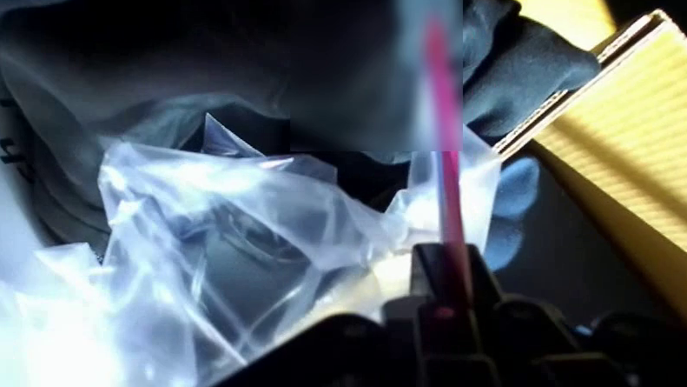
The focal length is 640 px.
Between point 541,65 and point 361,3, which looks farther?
point 541,65

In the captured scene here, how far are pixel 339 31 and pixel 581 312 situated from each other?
0.337 metres

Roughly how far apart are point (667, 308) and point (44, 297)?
1.411ft

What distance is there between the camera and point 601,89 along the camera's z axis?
1.186 ft

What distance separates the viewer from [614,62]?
278 mm

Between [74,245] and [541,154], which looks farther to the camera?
[541,154]

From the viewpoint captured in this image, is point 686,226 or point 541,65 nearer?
point 541,65

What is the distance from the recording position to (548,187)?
0.475 m

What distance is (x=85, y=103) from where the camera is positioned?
0.232 m

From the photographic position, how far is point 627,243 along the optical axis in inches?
18.63

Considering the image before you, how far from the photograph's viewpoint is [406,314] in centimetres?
13.8

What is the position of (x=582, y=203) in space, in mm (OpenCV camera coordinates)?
(181, 8, 487)

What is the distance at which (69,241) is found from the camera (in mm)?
305

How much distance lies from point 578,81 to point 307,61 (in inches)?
4.76

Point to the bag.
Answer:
(299, 217)

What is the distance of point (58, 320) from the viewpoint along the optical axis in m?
0.268

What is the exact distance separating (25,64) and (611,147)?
1.077 feet

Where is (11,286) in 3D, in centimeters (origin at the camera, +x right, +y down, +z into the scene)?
(-14.1, 3.9, 26.7)
